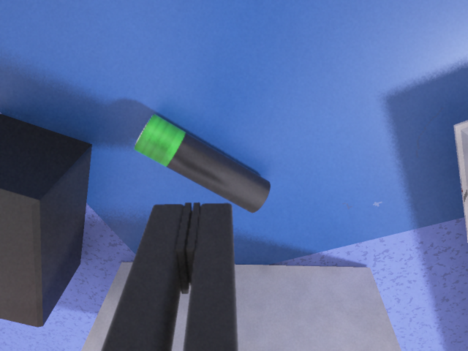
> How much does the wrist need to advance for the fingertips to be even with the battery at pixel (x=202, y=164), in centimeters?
2.0 centimeters
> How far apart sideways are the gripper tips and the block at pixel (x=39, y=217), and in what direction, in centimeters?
left 4.7 centimeters
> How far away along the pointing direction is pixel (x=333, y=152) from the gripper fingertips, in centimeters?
2.9 centimeters
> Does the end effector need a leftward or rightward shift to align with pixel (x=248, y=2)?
right
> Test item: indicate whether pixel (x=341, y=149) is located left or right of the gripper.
right
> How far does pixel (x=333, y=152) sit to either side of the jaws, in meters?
right 0.050 meters
